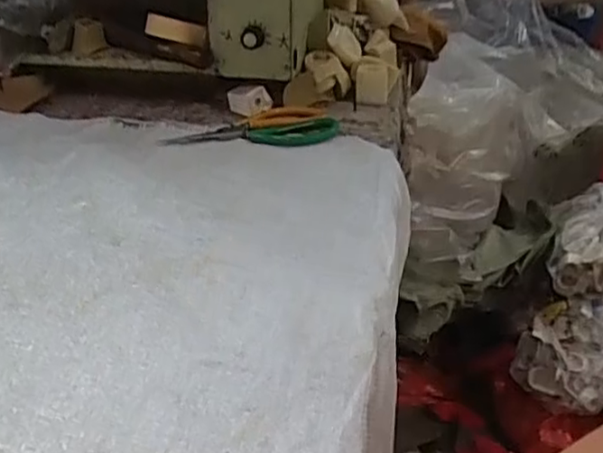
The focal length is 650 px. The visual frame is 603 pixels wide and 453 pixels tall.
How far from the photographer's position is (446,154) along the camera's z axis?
1.211 m

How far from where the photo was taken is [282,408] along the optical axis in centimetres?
38.6

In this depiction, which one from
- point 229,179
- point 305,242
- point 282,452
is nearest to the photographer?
point 282,452

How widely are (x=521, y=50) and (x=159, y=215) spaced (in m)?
1.112

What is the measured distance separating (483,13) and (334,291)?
127.2 centimetres

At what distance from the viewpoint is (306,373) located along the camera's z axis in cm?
40.9

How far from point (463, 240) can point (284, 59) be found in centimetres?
63.3

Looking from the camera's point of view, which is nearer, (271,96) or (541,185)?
(271,96)

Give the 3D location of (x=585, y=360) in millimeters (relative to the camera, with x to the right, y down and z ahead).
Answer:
(498, 236, 1196)

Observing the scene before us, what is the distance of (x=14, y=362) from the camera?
0.413 m

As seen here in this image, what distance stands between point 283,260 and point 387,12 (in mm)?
607

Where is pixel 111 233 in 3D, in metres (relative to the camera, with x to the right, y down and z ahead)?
(-0.162, 0.006, 0.548)

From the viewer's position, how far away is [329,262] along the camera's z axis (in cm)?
52.3

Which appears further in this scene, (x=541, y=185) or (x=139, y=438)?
(x=541, y=185)

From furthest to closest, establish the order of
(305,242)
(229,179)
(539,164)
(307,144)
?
(539,164), (307,144), (229,179), (305,242)

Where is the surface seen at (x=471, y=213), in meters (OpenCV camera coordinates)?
(0.317, -0.025, 1.253)

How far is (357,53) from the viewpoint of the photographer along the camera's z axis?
33.22 inches

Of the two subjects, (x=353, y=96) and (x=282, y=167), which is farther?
(x=353, y=96)

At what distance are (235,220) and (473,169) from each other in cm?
78.2

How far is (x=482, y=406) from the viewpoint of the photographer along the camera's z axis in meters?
1.346

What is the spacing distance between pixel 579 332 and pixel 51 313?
1029 millimetres

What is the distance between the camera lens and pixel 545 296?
1363 mm

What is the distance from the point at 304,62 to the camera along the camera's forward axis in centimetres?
83.2
